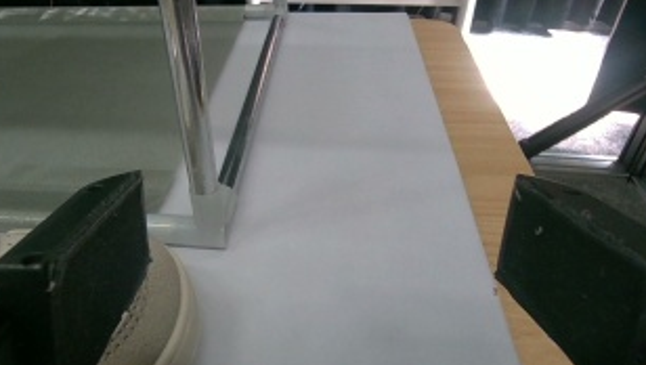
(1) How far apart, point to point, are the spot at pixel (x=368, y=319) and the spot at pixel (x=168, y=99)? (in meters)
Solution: ~0.178 m
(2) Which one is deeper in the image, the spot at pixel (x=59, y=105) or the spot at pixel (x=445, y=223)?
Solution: The spot at pixel (x=59, y=105)
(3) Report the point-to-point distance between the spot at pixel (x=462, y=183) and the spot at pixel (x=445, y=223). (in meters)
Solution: ~0.029 m
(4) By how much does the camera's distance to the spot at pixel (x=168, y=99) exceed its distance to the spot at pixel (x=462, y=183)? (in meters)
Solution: ~0.051 m
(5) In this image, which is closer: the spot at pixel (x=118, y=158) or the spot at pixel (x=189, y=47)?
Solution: The spot at pixel (x=189, y=47)
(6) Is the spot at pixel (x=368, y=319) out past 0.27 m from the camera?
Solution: No
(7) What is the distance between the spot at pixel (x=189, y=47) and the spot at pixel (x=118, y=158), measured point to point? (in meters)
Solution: ~0.106 m
